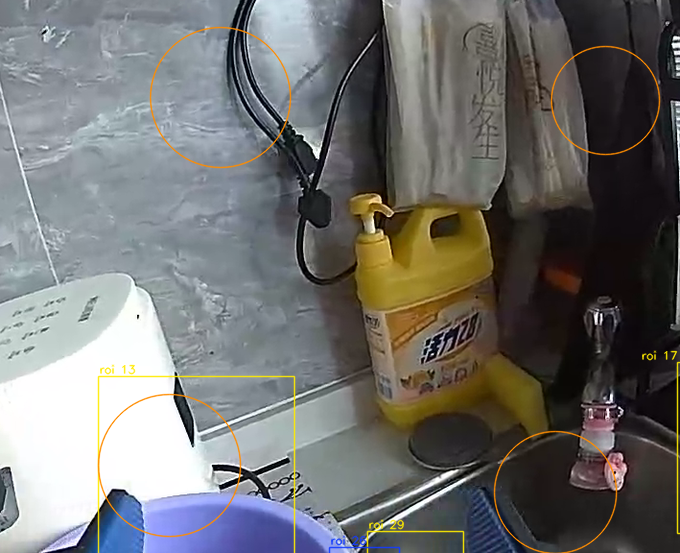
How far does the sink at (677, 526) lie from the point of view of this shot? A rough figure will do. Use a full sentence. The distance between the lens and the sink at (677, 526) is 48 cm.
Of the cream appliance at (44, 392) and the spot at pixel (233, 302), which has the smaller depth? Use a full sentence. Of the two, the cream appliance at (44, 392) and the spot at pixel (233, 302), the one nearest the camera is the cream appliance at (44, 392).
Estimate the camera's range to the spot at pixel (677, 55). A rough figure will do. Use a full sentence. The estimated depth of the spot at pixel (677, 55) from the camera is 47 cm.
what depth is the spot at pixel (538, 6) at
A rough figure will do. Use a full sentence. From the lens, the spot at pixel (538, 6) is about 55 cm away.
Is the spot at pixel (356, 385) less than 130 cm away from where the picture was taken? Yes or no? Yes
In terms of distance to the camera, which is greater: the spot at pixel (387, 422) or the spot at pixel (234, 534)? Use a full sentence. Between the spot at pixel (234, 534) and the spot at pixel (387, 422), the one that lies farther from the camera is the spot at pixel (387, 422).
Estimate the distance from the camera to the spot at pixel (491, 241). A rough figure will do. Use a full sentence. The distance from the camera to the spot at pixel (491, 241) is 62 cm.
